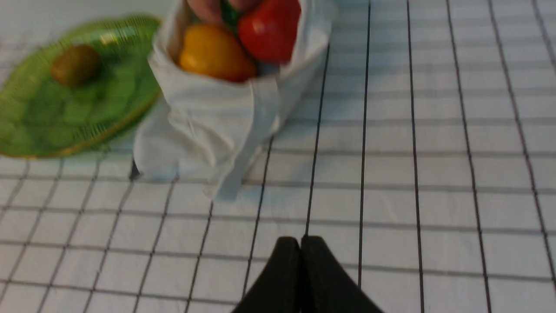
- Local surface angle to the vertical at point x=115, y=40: 47°
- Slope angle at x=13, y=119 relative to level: 37°
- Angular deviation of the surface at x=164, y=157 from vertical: 66°
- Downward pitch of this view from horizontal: 53°
